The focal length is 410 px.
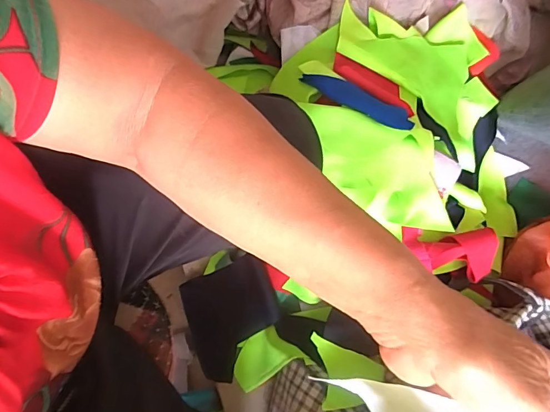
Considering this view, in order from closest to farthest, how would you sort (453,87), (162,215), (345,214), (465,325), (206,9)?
(465,325) < (345,214) < (162,215) < (206,9) < (453,87)

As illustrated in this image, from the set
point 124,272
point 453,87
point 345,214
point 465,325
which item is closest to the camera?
point 465,325

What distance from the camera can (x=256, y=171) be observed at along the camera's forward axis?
22.5cm

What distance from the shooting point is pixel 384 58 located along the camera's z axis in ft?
1.737

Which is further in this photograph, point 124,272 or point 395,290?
point 124,272

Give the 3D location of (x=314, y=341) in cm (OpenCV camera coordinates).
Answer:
(5.6, 19.4, 58.1)

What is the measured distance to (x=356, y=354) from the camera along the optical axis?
0.568 m

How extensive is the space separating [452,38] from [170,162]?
1.794ft

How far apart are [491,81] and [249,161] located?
1.905ft

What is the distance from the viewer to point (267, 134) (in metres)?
0.235

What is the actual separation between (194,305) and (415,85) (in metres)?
0.483

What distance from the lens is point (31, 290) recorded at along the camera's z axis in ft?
0.856

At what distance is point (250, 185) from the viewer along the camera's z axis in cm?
22.6

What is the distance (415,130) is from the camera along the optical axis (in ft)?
1.616

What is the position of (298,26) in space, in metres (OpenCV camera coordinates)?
(0.031, -0.243, 0.551)

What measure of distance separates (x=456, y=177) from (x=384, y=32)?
218mm

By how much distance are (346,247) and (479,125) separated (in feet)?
1.606

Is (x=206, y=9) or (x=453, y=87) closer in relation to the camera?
(x=206, y=9)

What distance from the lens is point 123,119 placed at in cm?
23.7

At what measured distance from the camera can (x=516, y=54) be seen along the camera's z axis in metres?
0.602

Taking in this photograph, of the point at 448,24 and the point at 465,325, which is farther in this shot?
the point at 448,24

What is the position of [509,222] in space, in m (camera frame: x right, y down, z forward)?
(0.373, 0.026, 0.646)

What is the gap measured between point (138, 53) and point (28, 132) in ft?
0.236
